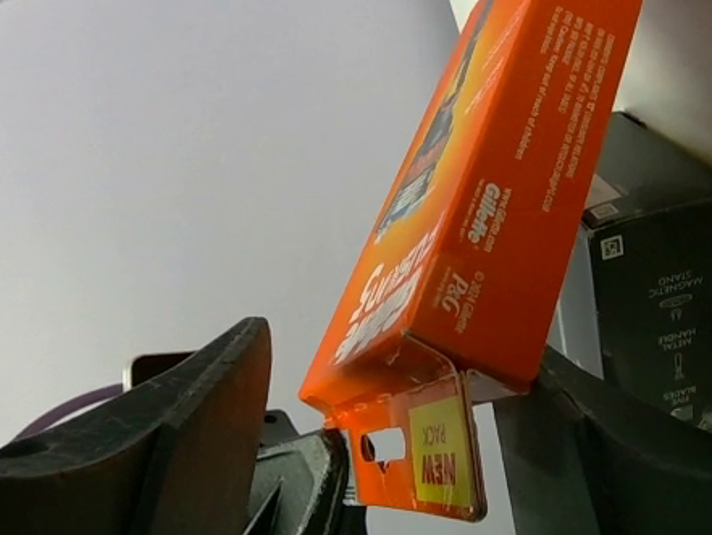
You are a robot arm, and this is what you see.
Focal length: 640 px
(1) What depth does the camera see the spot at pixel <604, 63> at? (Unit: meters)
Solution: 0.129 m
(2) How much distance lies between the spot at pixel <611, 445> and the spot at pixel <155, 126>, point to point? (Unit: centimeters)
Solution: 66.5 cm
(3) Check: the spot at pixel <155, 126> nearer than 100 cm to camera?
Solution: yes
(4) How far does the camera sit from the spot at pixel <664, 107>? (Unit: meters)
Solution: 0.238 m
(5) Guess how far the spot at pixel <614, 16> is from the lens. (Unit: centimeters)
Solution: 13.3 cm
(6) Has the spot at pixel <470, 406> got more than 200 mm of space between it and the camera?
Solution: no
